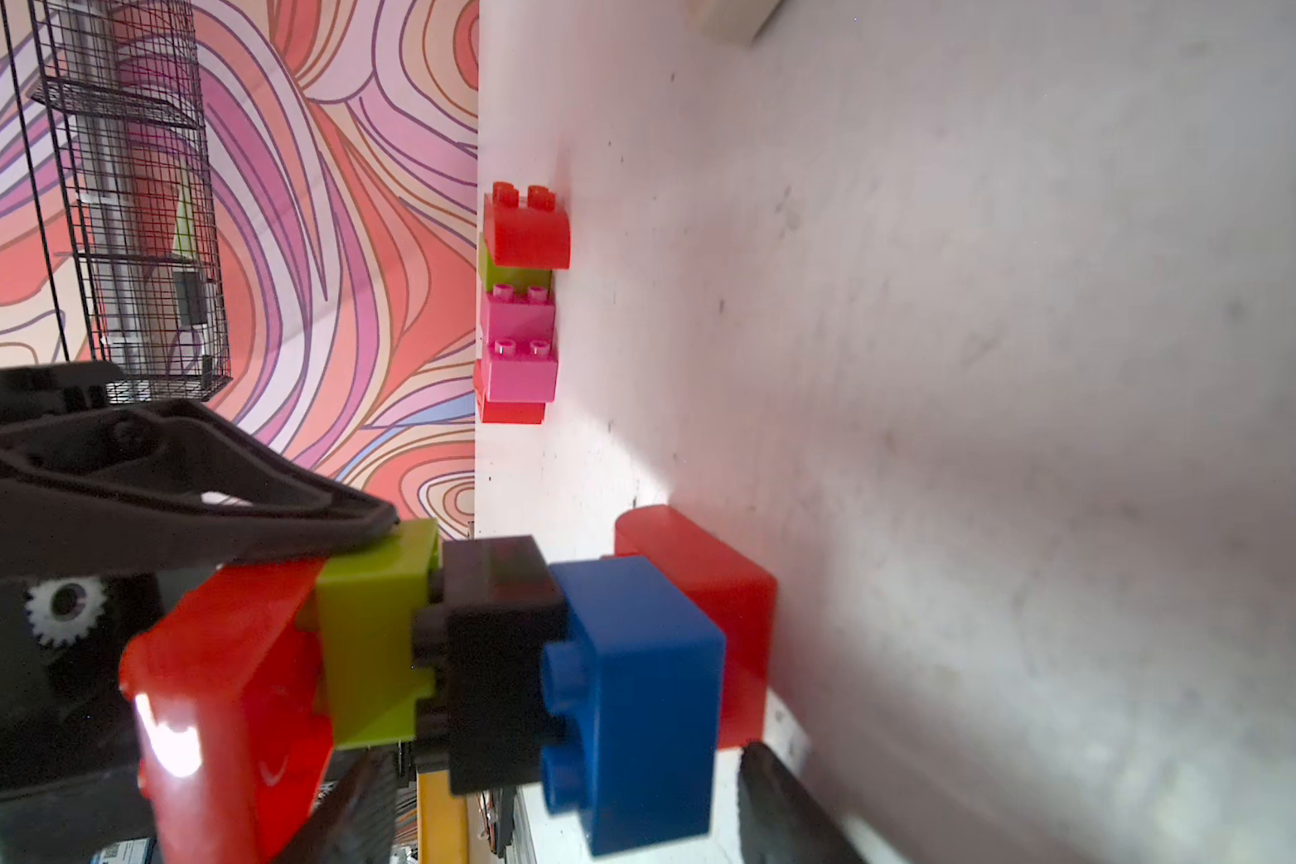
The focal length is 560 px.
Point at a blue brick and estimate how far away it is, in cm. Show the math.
Position in the image: (633, 678)
Opposite edges: (548, 707), (719, 707)
Apparent span = 719 - 548 = 171 px
Actual span ~ 2.5 cm
Depth = focal length * actual span / apparent span = 560 * 2.5 / 171 = 8.2 cm
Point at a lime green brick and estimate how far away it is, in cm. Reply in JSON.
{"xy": [374, 589], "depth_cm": 9.9}
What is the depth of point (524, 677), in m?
0.092
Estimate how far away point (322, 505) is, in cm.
11.6
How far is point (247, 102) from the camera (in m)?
0.595
